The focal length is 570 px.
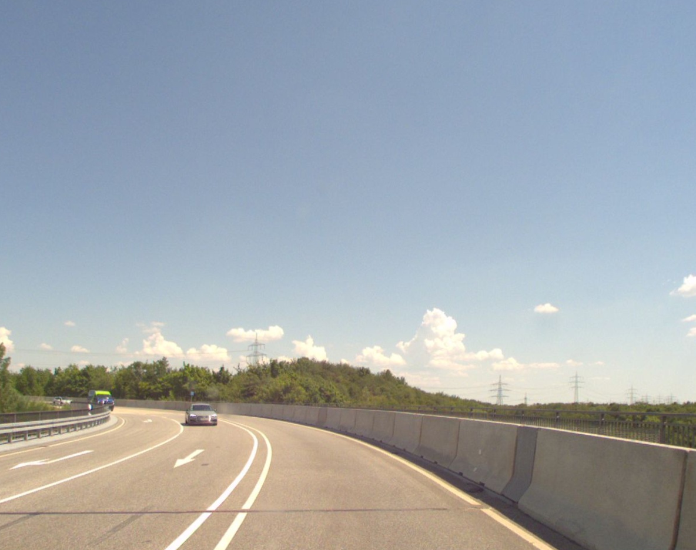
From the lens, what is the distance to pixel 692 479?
456 cm

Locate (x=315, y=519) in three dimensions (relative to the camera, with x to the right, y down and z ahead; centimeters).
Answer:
(-42, 315, 703)

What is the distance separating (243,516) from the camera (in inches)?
286

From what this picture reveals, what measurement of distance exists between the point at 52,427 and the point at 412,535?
20.8 m

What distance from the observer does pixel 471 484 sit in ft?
33.5

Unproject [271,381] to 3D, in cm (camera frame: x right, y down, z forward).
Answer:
(-971, 1299, 7008)

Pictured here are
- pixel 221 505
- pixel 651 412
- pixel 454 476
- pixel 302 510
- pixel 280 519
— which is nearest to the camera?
pixel 280 519

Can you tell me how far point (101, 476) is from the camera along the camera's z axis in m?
11.5

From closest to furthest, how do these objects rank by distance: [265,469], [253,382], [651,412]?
[651,412] < [265,469] < [253,382]

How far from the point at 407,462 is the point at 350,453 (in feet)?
9.96

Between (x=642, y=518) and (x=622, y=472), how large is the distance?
0.60 meters

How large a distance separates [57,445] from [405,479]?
1504 cm

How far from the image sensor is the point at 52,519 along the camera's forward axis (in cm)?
703

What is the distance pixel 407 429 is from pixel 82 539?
1228 centimetres

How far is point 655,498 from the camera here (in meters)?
4.98

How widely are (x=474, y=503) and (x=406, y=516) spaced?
4.91 ft

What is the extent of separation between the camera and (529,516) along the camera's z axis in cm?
731

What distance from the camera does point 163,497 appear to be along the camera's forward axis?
8896mm

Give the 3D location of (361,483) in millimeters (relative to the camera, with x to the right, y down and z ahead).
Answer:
(255, 3927, 10464)

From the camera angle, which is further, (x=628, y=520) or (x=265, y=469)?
(x=265, y=469)

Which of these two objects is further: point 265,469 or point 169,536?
point 265,469

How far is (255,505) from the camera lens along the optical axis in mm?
8092

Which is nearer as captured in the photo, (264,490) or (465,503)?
(465,503)
